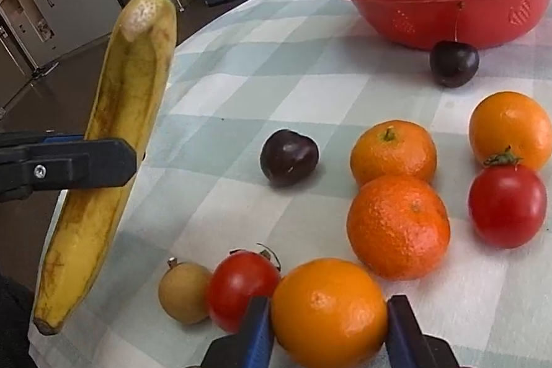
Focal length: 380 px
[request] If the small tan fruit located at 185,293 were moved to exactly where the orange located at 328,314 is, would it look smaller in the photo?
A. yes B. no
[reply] B
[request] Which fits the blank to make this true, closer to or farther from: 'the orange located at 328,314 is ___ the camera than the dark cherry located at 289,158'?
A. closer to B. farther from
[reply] A
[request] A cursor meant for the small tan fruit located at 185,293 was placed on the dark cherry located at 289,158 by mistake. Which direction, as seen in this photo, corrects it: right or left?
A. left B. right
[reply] A
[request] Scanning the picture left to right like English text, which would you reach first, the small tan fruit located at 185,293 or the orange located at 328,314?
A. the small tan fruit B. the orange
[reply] A
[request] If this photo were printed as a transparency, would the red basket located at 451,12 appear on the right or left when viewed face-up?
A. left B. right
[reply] B
